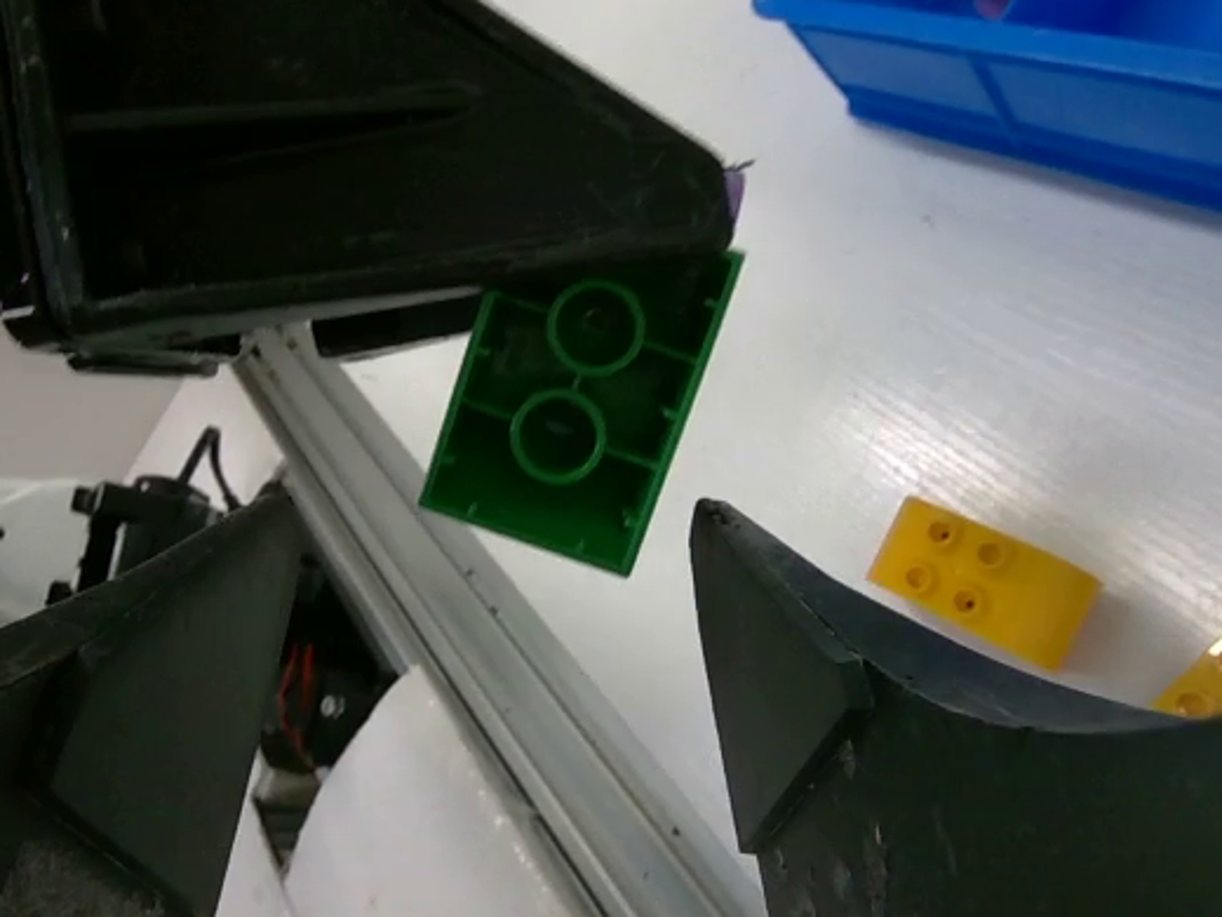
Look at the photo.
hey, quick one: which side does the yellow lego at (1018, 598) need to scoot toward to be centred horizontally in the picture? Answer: Left.
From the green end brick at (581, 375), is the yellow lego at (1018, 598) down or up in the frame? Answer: Down.
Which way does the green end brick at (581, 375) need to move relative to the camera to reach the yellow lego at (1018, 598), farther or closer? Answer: Farther.
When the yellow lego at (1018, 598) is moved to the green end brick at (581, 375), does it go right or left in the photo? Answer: Left.
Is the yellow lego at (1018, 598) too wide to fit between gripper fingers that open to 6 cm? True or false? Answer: False.
